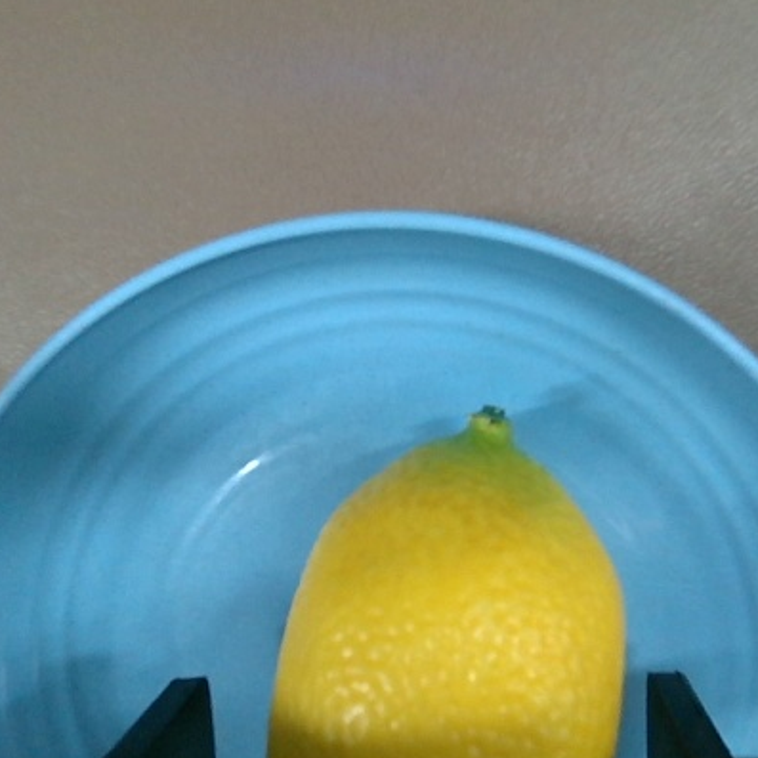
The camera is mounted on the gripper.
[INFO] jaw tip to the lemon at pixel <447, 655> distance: 6.4 cm
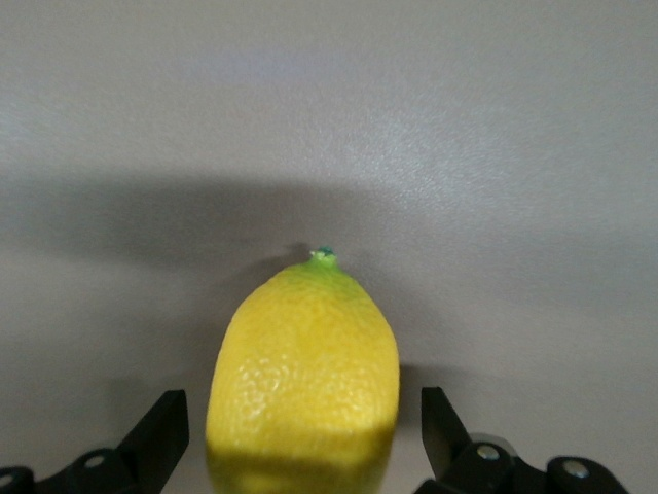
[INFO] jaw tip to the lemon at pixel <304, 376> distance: 6.8 cm
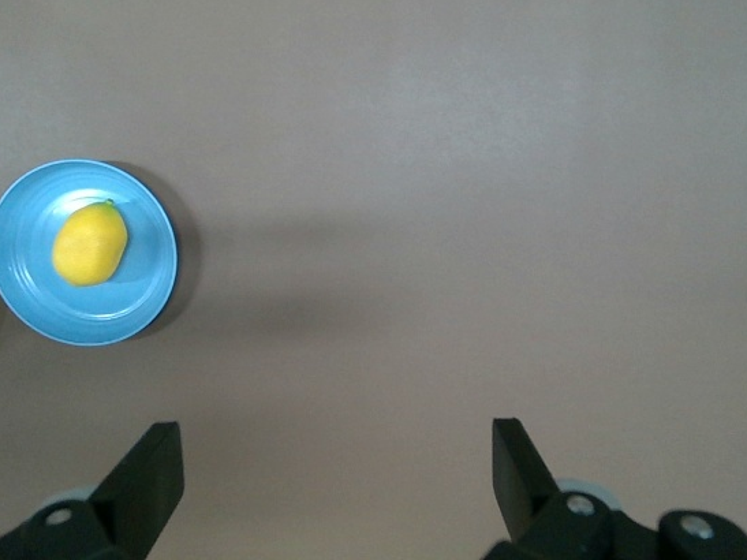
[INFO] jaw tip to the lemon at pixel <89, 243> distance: 43.5 cm
